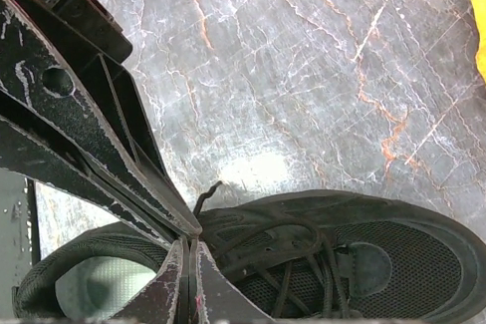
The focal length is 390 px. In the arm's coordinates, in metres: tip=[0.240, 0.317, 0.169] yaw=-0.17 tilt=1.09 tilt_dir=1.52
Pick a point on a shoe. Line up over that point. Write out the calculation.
Shoe: at (319, 253)
Spot straight below the gripper: (240, 265)
Gap right in the image ≈ 0.052 m
Gap up in the image ≈ 0.002 m
Image right, in the arm's axes = (cos(yaw), sin(yaw)) = (cos(-0.17), sin(-0.17)) = (0.986, -0.169)
Image up, in the arm's axes = (-sin(yaw), cos(yaw)) = (0.169, 0.986)
Move = gap right × image right + gap up × image up = 0.052 × (0.986, -0.169) + 0.002 × (0.169, 0.986) = (0.052, -0.007) m
Goal = tip + move = (0.240, 0.317) + (0.052, -0.007) = (0.292, 0.310) m
Distance to move = √(0.052² + (-0.007)²) = 0.052 m
Lined up before the move (within 0.02 m)? 0.052 ≥ 0.02, so no
